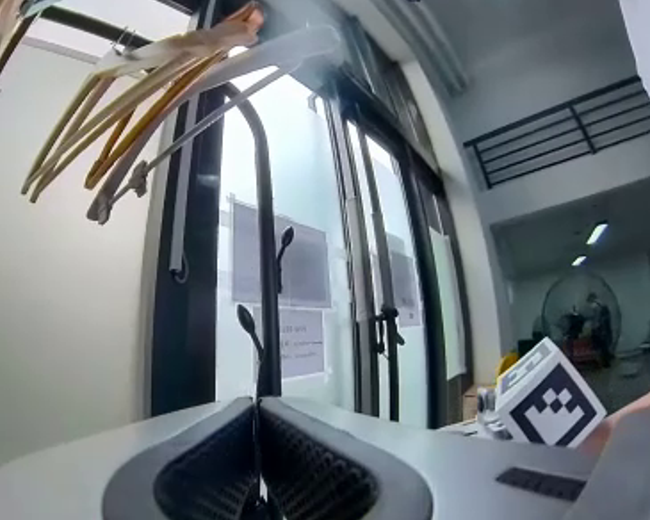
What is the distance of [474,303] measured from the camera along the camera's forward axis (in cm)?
242.9

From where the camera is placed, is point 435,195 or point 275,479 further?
point 435,195

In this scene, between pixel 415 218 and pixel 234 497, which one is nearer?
pixel 234 497

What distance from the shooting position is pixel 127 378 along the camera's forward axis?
432 millimetres

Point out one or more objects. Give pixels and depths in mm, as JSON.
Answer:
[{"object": "pole", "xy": [264, 262], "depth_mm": 381}]

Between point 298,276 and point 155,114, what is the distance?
0.684 m

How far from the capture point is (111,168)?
1.025ft

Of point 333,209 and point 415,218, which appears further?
point 415,218

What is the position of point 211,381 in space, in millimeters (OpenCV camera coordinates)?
(-258, 292, 558)

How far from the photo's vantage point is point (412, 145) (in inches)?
84.42

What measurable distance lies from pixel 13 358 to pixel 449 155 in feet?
11.352

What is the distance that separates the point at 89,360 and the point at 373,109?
6.412ft

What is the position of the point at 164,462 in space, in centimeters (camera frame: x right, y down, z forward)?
(-3.9, 5.4, 5.1)

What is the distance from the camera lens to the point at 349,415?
0.089m

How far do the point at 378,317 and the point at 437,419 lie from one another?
3.036 ft

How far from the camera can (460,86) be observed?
4.075m

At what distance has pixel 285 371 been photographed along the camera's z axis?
0.759m

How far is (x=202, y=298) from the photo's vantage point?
58.8cm
